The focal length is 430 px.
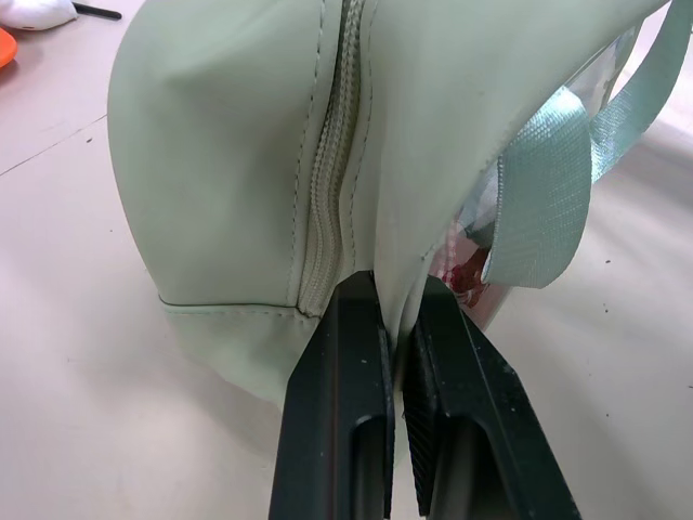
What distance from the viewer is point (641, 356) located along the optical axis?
203 millimetres

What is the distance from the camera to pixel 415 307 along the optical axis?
0.229 ft

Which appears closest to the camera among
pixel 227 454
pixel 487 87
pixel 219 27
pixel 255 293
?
pixel 487 87

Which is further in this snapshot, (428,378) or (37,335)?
(37,335)

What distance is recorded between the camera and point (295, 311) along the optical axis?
0.116 meters

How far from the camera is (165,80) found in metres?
0.088

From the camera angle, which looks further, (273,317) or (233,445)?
(233,445)

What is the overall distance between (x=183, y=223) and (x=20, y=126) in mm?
247

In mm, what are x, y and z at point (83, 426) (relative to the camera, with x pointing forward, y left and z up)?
(165, 103, -66)

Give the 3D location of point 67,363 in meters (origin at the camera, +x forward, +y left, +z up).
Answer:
(0.179, 0.118, -0.045)

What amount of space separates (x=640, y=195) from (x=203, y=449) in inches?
11.38

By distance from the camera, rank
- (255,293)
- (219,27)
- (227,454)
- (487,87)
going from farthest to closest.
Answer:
(227,454) > (255,293) > (219,27) > (487,87)

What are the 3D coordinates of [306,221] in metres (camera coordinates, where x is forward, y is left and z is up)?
(0.103, 0.010, 0.009)

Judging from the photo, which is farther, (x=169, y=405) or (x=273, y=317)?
(x=169, y=405)

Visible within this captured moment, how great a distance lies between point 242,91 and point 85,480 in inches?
6.05

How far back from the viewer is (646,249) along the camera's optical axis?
0.245 m

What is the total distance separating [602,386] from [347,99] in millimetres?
181

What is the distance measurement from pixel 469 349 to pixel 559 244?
0.167 ft

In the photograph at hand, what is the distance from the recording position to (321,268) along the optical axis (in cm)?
10.9

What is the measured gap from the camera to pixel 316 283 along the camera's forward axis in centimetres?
11.2

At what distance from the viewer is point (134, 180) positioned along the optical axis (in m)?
0.100

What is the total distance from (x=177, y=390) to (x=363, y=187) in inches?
5.16

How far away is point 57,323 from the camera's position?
189 mm
